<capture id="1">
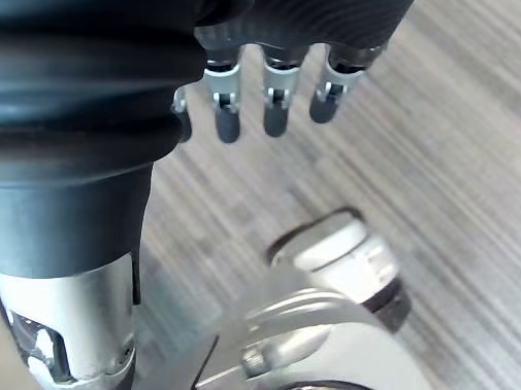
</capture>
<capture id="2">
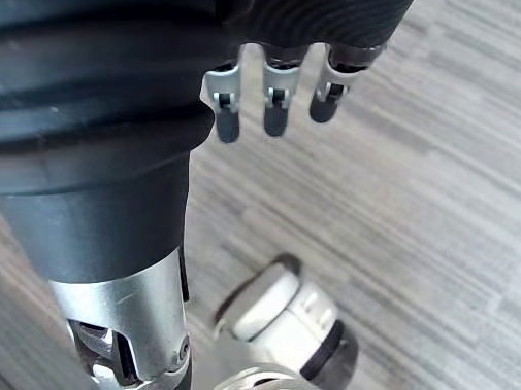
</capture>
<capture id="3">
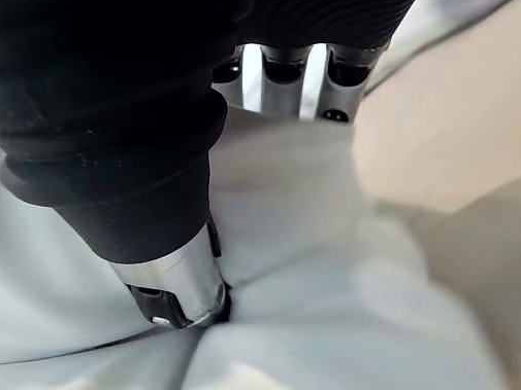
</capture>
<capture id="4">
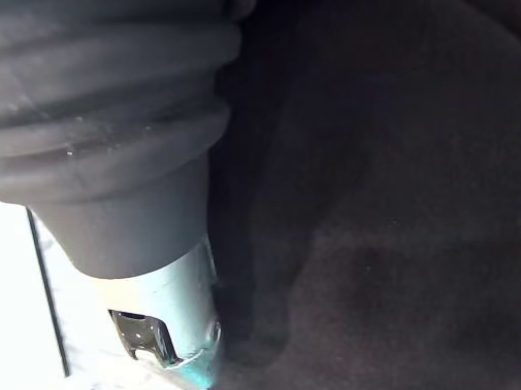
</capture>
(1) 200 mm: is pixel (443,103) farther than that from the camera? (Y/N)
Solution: N
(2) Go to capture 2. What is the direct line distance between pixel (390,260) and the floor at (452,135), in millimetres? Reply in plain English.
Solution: They're about 279 mm apart.
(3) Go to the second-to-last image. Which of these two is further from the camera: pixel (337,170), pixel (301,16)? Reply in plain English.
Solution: Pixel (337,170) is the more distant one.
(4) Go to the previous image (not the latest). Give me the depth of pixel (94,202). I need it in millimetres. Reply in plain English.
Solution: It's 59 mm away.
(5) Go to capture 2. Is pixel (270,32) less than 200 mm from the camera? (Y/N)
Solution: Y
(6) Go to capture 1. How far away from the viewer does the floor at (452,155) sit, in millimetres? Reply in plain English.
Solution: It's roughly 562 mm from the lens.
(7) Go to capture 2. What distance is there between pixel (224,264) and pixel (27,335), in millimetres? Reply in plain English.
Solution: Best guess: 388 mm.
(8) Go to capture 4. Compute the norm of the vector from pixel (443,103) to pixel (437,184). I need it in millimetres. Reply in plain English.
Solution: It comes to 21 mm.
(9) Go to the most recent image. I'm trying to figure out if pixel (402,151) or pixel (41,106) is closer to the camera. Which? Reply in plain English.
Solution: That's pixel (41,106).
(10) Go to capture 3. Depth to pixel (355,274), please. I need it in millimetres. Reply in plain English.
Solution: Somewhere near 104 mm.
